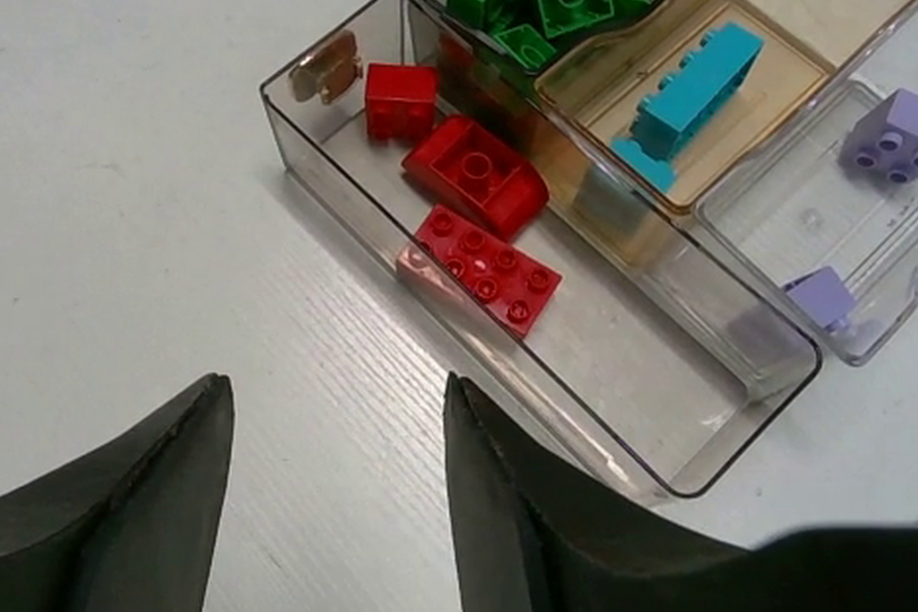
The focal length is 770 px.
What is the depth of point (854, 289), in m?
0.335
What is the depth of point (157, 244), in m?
0.363
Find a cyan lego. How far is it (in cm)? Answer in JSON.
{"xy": [714, 71], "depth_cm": 33.8}
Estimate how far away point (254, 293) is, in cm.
35.2
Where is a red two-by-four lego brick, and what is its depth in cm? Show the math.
Pixel: (501, 277)
Opposite edges: (420, 229), (542, 307)
Size in pixels = √((542 − 420)² + (307 − 229)²) = 145 px
True size ≈ 6.2 cm
Depth = focal length × true size ÷ size in pixels = 770 × 6.2 ÷ 145 = 32.9 cm
